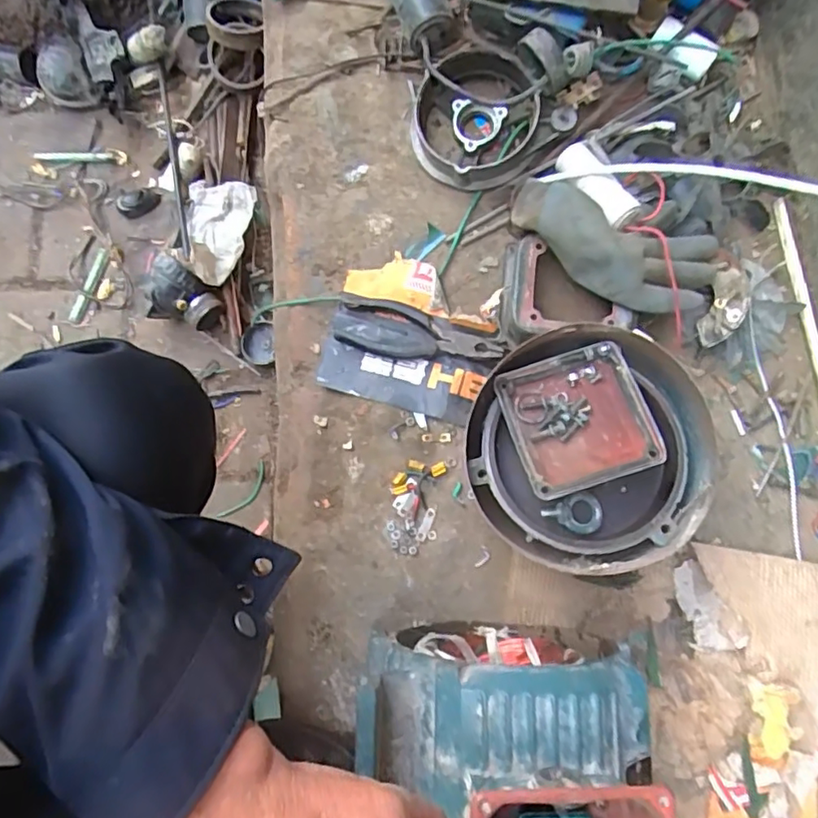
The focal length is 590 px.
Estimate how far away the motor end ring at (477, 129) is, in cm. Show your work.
Edge pixels: (471, 48), (471, 192)
Physical span ≈ 14.2 cm
Span in the image = 192 − 48 = 144 px
Distance = focal length × physical span / span in the image = 590 × 14.2 / 144 = 58.2 cm
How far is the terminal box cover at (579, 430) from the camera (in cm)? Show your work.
Edge pixels: (514, 445), (645, 399)
Physical span ≈ 11.2 cm
Span in the image = √((645 − 514)² + (445 − 399)²) = 139 px
Distance = focal length × physical span / span in the image = 590 × 11.2 / 139 = 47.5 cm
